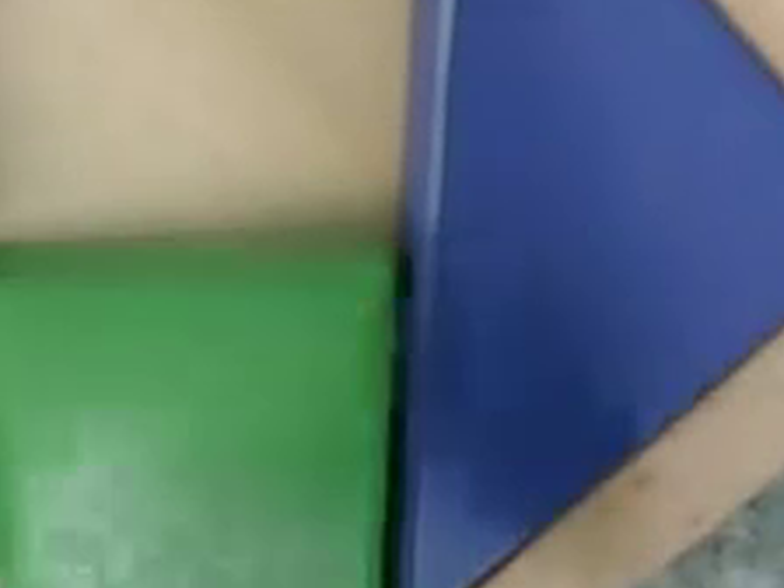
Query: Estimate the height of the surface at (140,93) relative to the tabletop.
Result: 0.0 centimetres
